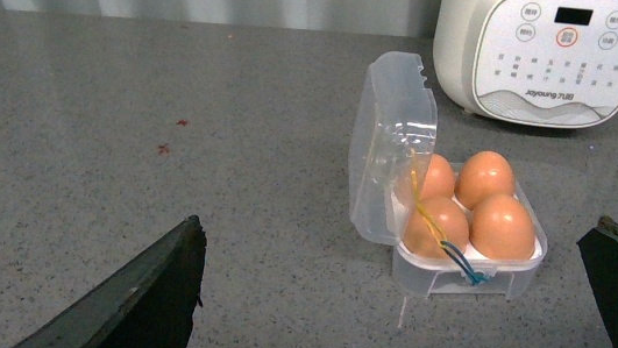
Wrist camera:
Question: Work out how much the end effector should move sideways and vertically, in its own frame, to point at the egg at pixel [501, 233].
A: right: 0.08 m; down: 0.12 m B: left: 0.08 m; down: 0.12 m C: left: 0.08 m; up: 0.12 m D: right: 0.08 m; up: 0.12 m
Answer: A

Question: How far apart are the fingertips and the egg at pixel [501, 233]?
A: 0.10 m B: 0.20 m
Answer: B

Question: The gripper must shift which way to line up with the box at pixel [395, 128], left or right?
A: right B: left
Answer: A

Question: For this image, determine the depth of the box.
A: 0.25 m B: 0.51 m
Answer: A

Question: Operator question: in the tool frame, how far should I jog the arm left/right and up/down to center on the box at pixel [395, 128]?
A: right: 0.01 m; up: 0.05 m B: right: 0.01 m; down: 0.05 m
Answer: B

